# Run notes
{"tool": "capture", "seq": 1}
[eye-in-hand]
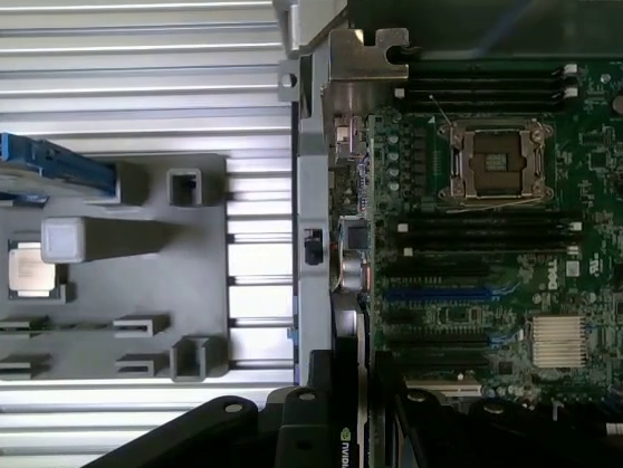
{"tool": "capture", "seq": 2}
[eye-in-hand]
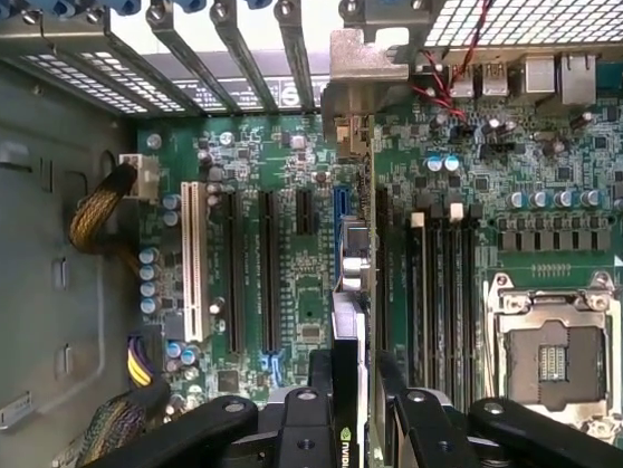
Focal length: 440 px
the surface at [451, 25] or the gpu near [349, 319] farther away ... The surface at [451, 25]
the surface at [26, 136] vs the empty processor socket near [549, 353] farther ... The empty processor socket near [549, 353]
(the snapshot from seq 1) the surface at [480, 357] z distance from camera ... 0.384 m
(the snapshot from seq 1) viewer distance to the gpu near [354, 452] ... 0.154 m
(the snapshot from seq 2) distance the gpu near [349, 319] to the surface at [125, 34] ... 0.122 m
